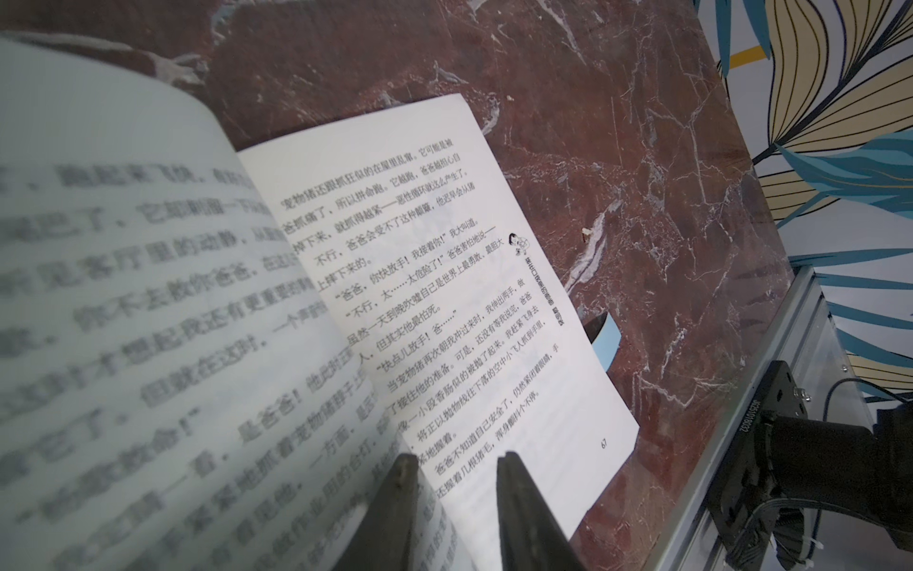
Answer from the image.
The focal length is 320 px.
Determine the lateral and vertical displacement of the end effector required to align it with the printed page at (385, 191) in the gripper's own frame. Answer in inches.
left: 1.3 inches; up: 2.2 inches
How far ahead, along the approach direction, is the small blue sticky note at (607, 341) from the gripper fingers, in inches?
4.7 inches
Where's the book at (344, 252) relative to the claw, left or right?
left
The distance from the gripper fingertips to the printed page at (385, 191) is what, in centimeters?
11.0 centimeters
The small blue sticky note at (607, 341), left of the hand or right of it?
right
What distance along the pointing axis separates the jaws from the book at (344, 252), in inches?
2.4 inches
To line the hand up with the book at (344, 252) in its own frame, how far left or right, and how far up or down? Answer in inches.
left: 1.8 inches; up: 1.6 inches
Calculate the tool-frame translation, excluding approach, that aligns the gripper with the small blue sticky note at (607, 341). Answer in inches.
right: 4.1 inches; down: 1.8 inches
